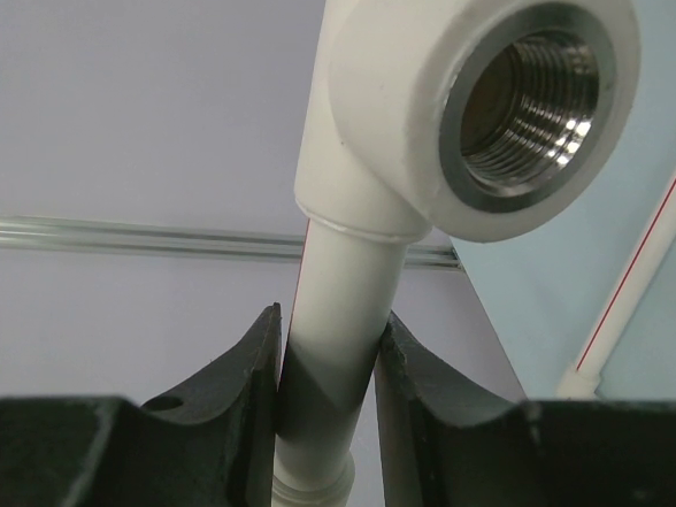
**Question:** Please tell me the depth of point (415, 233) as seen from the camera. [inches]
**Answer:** 4.0 in.

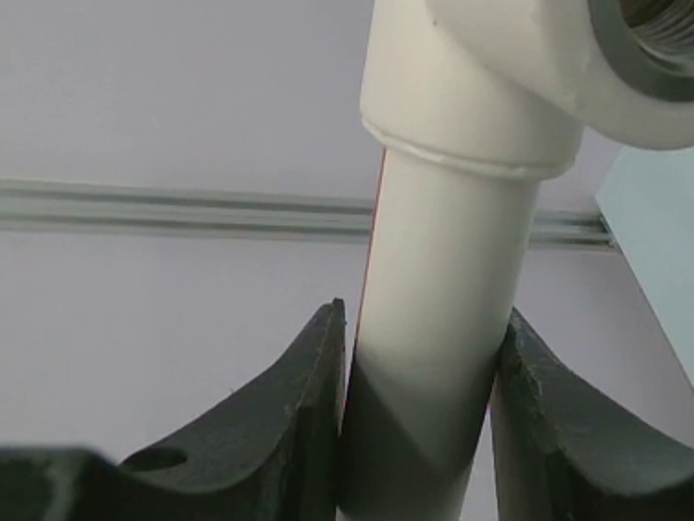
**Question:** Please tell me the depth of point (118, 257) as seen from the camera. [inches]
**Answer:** 24.4 in.

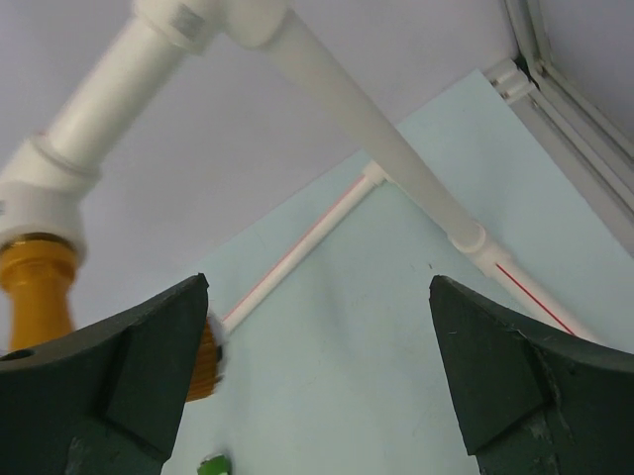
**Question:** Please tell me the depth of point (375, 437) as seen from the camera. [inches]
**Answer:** 16.8 in.

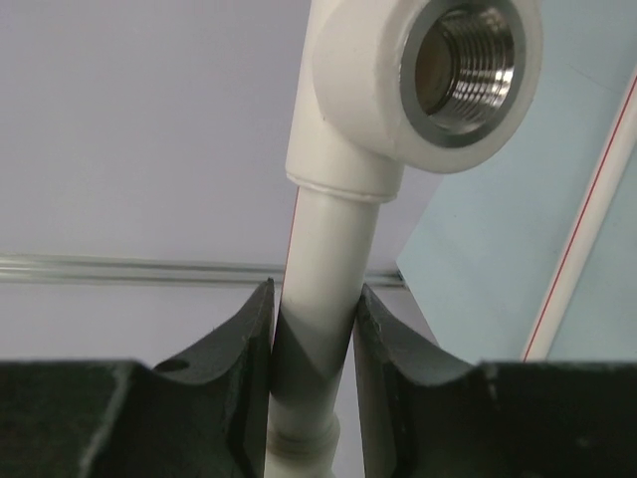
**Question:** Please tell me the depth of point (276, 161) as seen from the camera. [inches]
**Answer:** 22.5 in.

